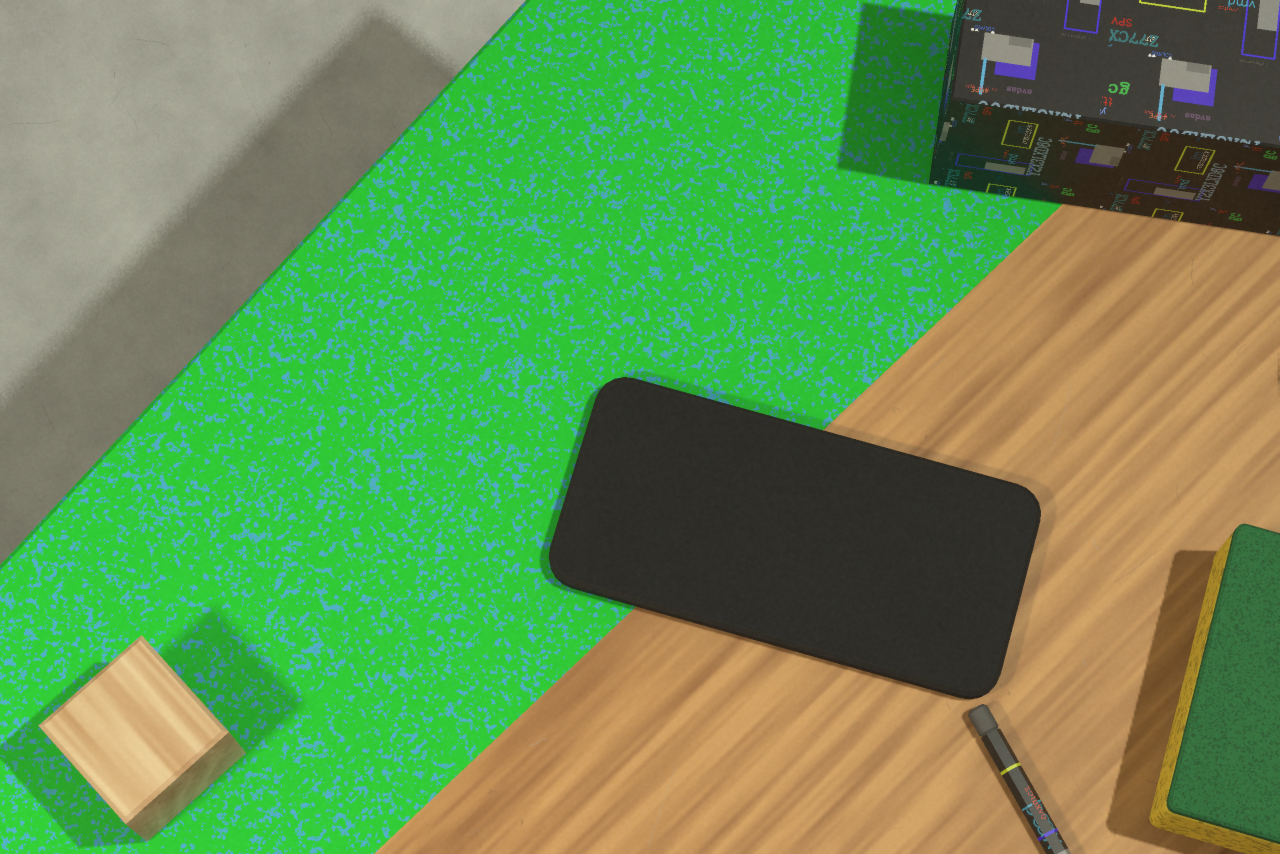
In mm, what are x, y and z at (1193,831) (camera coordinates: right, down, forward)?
(176, 129, 910)

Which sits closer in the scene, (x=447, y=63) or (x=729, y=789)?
(x=729, y=789)

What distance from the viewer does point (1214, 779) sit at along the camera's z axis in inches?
35.01

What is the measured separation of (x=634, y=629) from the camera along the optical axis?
0.942m

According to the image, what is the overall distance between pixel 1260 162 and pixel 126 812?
414mm

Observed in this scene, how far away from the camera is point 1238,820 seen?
0.886 m

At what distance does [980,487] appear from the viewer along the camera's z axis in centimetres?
94.7

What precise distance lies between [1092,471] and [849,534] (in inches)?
3.39

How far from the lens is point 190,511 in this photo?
95.4cm

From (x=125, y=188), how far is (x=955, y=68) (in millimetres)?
870

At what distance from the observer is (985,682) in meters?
0.928

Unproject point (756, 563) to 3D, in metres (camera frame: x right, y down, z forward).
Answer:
(0.038, 0.045, 0.940)

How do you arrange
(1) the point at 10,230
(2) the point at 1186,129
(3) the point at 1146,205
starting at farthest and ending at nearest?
(1) the point at 10,230, (3) the point at 1146,205, (2) the point at 1186,129

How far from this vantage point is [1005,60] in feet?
3.003

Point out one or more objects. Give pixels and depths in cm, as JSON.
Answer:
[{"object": "cube", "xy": [142, 739], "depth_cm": 89.1}]

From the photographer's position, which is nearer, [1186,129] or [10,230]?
[1186,129]

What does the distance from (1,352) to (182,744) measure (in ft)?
2.668

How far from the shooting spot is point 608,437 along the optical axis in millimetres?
952
